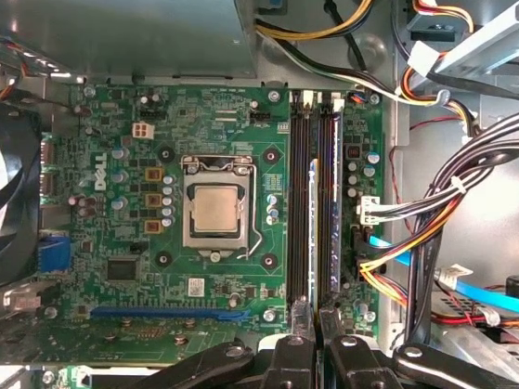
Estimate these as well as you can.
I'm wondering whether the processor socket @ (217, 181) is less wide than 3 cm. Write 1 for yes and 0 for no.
0

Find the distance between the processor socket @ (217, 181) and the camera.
It's 26.3 cm away.

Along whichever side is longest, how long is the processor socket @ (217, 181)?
Estimated 6.8 cm.

